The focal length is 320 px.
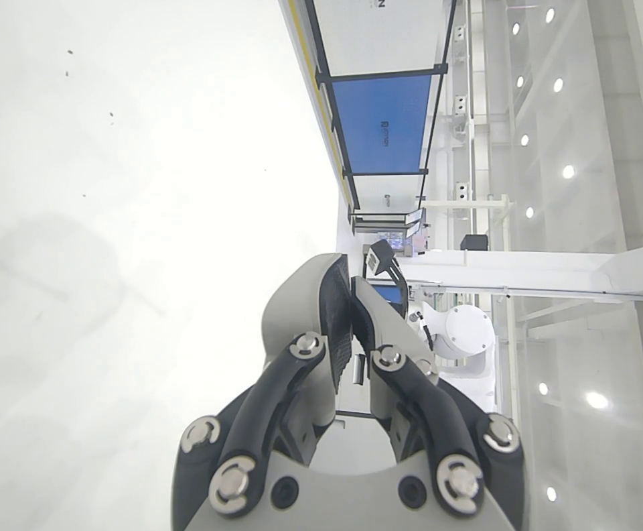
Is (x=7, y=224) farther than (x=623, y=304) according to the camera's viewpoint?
No

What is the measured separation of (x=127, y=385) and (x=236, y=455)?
167 millimetres

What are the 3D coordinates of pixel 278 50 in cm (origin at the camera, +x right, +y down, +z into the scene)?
(-5.4, -27.6, 40.5)

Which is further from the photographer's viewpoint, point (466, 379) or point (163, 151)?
point (466, 379)

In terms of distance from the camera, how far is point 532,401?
385.9cm

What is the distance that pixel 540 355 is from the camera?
384.3 centimetres

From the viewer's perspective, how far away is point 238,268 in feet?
1.079

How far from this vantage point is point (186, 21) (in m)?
0.239

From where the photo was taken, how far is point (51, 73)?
0.495 feet

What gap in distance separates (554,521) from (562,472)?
0.647 m

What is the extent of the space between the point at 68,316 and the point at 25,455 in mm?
64

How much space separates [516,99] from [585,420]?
14.961 feet

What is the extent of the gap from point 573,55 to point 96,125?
204.88 inches

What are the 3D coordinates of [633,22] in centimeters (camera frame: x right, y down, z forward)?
(301.2, -236.8, 264.1)

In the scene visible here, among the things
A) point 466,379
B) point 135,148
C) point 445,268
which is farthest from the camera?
point 445,268

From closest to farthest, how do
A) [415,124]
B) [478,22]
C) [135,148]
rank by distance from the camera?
1. [135,148]
2. [415,124]
3. [478,22]

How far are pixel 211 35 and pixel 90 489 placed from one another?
0.336 metres

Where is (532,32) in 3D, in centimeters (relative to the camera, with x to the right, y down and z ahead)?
(302.1, -334.4, 416.0)

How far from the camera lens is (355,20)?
6.564 feet

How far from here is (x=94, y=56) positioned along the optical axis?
0.172m

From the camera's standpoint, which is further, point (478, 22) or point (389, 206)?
point (478, 22)

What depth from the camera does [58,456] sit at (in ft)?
0.507

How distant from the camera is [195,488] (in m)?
0.068
